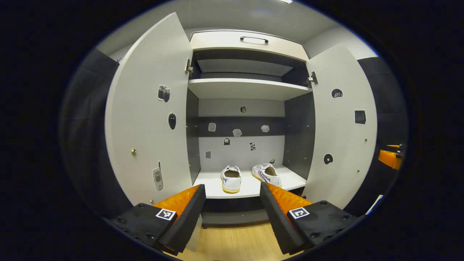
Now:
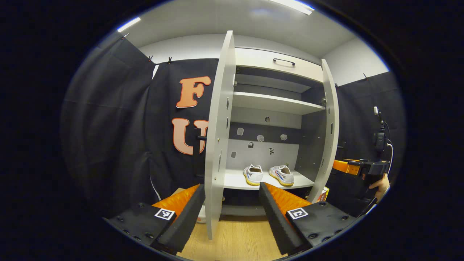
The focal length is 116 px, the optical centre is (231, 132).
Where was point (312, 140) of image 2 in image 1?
[300, 130]
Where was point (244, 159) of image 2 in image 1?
[222, 159]
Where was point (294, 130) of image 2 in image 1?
[277, 119]
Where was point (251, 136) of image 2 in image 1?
[226, 131]
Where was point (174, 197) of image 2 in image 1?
on the gripper
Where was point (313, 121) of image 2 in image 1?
[299, 107]
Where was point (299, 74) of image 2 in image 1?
[274, 51]
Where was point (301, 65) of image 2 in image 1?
[276, 42]
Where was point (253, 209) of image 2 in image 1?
[239, 215]
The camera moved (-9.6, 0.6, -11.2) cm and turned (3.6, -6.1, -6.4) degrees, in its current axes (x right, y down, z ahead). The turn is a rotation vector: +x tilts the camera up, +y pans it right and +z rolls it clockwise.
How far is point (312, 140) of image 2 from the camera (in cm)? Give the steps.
Match in image 1: (300, 130)
Lens distortion: too large to triangulate
Depth by eye ≈ 58.8 cm
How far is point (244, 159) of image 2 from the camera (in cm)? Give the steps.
Match in image 1: (222, 159)
Lens distortion: too large to triangulate
Depth by eye ≈ 75.8 cm
